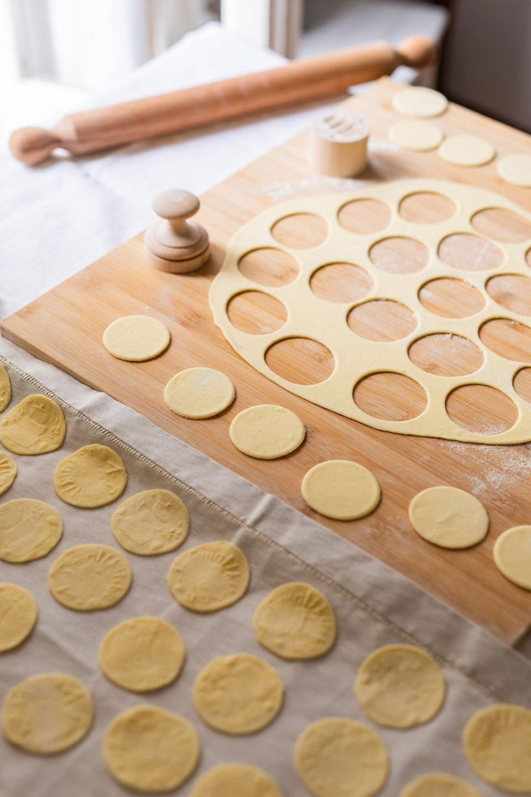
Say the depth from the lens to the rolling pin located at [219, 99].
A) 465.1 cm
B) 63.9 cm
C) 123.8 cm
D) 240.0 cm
C
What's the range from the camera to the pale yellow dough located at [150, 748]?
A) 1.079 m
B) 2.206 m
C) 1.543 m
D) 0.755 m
D
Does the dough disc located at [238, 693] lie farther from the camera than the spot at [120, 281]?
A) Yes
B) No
B
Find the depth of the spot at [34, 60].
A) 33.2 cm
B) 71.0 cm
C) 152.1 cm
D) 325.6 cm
C
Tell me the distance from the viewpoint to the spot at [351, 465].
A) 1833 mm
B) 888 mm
B
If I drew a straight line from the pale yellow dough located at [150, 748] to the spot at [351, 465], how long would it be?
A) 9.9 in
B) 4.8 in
A
